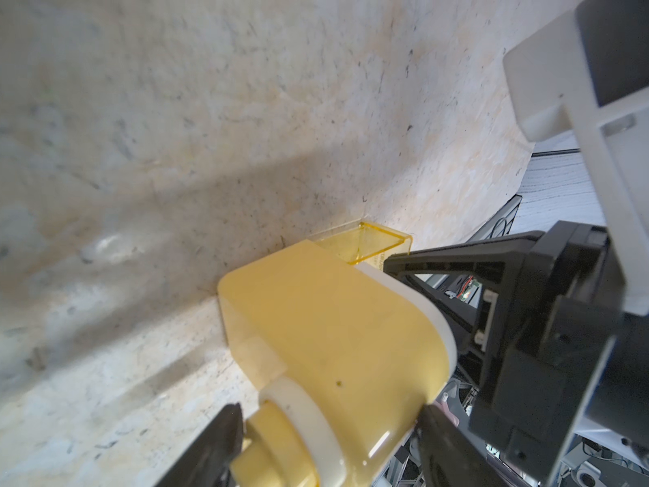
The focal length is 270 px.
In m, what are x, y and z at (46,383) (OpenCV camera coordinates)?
(-0.084, 0.039, 0.079)

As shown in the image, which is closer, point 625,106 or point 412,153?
point 625,106

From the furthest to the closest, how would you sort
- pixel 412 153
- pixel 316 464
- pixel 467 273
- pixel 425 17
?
pixel 412 153 > pixel 425 17 > pixel 467 273 > pixel 316 464

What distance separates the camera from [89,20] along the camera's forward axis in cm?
6.0

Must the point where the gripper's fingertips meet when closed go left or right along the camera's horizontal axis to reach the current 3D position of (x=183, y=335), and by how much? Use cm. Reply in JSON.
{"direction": "left", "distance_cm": 5.5}

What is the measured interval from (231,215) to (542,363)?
11.2 centimetres

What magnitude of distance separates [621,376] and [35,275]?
0.170 meters

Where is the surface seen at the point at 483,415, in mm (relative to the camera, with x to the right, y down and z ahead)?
(57, 58, 97)

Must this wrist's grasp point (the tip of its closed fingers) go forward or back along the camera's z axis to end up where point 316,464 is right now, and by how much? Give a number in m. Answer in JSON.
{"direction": "back", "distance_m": 0.028}

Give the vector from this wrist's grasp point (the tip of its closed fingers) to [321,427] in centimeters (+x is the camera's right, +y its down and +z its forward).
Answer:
(0.2, -0.9, -2.5)

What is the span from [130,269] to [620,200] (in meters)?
0.147

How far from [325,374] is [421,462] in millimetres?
48

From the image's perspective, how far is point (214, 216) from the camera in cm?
9.8

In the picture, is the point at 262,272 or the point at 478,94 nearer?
the point at 262,272

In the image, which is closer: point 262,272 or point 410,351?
point 410,351

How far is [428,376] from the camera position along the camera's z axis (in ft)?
0.276

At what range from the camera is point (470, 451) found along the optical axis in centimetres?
6.9

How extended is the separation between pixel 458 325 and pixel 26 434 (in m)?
0.171

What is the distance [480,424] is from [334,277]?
72 mm

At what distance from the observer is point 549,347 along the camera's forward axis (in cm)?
7.8

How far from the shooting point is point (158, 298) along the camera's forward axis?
0.310 feet

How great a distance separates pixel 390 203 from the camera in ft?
0.634

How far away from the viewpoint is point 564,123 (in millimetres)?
88

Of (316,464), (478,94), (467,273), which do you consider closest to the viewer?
(316,464)

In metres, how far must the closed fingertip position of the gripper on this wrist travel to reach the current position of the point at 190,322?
0.059

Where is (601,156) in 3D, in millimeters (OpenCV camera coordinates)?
(78, -23, 80)

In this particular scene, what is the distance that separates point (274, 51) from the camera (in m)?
0.093
